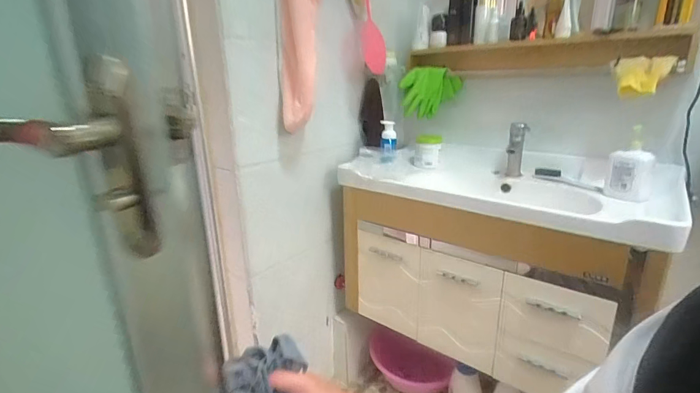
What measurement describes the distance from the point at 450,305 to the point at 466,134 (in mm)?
580

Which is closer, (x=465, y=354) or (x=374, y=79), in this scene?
(x=465, y=354)

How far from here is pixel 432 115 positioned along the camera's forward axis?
52.66 inches

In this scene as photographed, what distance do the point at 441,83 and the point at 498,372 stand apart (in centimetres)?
86.9

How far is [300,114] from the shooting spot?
0.99m

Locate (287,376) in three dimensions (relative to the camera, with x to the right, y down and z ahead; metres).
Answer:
(-0.073, 0.210, 0.432)

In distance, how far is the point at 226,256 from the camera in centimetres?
99.1

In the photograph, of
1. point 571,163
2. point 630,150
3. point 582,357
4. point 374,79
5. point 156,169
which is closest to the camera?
point 156,169

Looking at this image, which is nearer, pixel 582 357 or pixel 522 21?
pixel 582 357

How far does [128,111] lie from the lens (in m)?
0.27

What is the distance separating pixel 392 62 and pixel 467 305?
2.599ft

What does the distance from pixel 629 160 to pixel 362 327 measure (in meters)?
0.95

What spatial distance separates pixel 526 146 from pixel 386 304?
0.63 m

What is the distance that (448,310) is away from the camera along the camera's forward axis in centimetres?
96.9

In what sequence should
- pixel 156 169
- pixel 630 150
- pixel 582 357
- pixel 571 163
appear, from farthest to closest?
pixel 571 163 > pixel 630 150 > pixel 582 357 > pixel 156 169

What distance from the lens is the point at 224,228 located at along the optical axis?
3.161 ft

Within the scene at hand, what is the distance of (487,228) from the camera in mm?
865

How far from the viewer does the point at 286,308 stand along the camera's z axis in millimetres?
1197

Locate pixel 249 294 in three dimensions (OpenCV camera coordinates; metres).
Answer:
(-0.278, 0.271, 1.028)

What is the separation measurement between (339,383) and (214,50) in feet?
3.78

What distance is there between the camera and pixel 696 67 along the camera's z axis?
2.787ft

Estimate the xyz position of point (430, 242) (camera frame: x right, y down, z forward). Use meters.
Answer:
(0.211, 0.121, 0.971)

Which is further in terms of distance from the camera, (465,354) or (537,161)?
(537,161)
